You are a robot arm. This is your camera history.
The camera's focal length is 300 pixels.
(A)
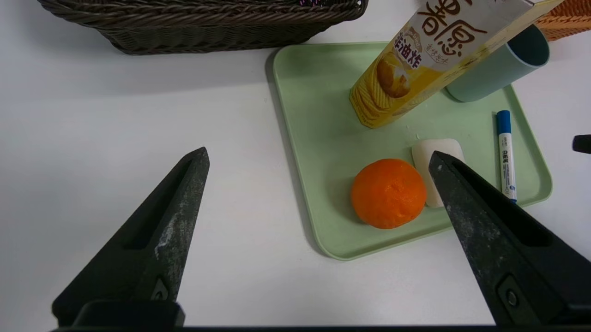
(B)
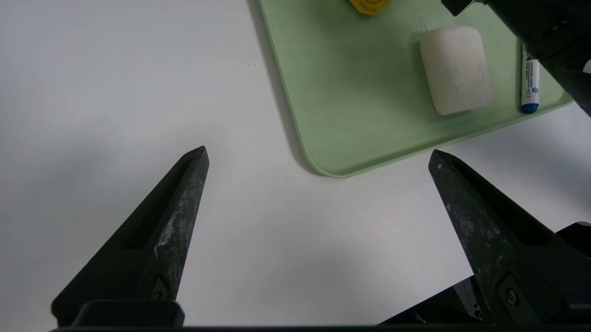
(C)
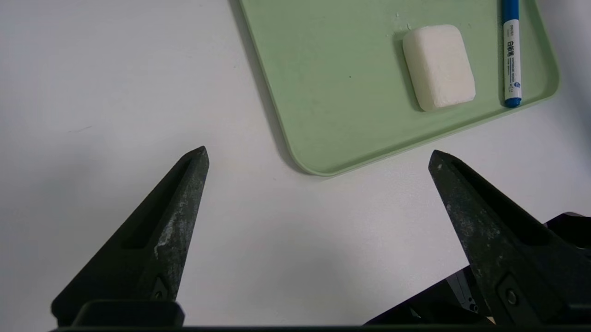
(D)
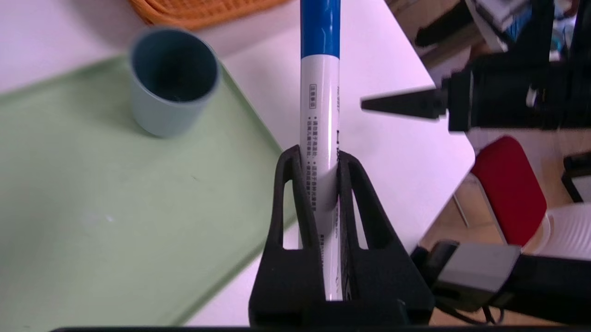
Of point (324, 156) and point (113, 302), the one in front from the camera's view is point (324, 156).
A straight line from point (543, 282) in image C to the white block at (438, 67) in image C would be 277mm long.
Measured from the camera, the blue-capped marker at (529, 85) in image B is 339mm away.
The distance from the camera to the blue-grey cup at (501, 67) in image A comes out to 355mm.
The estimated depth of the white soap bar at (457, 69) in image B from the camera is 289mm.
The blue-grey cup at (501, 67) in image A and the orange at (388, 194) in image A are 228mm apart.
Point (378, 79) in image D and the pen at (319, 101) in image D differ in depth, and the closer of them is the pen at (319, 101) in image D.
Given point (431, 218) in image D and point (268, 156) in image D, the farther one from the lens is point (431, 218) in image D.
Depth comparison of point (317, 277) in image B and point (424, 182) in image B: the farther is point (424, 182) in image B.
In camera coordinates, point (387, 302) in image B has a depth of 279mm.
